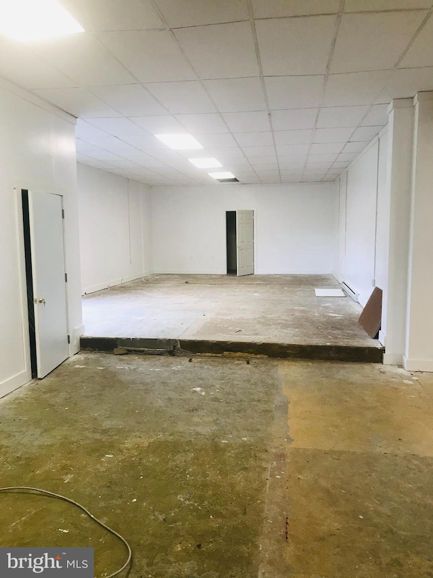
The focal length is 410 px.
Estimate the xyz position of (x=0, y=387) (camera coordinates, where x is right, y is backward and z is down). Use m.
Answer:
(-1.93, -3.64, 0.88)

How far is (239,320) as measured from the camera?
5852mm

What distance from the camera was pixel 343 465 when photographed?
2582mm

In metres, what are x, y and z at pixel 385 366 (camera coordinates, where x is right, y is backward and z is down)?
(1.84, -4.41, 0.84)

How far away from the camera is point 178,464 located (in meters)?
2.61

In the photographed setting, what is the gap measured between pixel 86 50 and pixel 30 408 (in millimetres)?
2880

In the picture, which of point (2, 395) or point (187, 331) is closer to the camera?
point (2, 395)

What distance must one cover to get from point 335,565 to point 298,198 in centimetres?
1055

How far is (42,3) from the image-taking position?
2436 millimetres

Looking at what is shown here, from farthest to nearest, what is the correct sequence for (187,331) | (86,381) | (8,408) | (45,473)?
(187,331) > (86,381) > (8,408) > (45,473)

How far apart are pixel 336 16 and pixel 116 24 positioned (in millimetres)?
1409

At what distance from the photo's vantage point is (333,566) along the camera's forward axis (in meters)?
1.80

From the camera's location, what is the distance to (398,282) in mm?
4320

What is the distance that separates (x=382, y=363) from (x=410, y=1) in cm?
334

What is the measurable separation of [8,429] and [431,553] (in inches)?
112

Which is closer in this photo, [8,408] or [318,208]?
[8,408]

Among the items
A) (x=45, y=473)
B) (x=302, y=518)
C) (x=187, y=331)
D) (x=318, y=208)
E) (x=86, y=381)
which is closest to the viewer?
(x=302, y=518)

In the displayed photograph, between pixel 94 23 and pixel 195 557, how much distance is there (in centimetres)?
312

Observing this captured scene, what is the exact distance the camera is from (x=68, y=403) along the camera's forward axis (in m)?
3.56

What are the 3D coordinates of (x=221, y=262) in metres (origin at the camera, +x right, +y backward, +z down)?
(0.15, -12.12, -0.79)

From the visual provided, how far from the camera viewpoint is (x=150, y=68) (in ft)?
11.0

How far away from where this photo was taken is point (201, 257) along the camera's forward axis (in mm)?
12188
